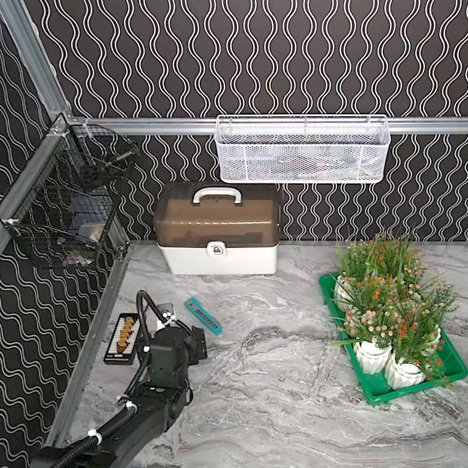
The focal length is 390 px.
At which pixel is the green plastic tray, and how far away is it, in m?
(448, 365), 0.950 m
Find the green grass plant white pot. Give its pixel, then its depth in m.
(358, 265), 1.005 m
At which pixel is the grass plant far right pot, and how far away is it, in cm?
(413, 357), 88.5 cm
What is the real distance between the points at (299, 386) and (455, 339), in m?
0.428
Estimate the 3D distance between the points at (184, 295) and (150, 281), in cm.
12.4
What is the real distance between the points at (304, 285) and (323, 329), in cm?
15.9
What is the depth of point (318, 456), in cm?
83.7
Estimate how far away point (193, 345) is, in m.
0.712
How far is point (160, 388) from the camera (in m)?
0.674
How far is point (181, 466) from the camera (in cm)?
82.1
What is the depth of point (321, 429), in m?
0.870
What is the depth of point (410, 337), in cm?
85.6
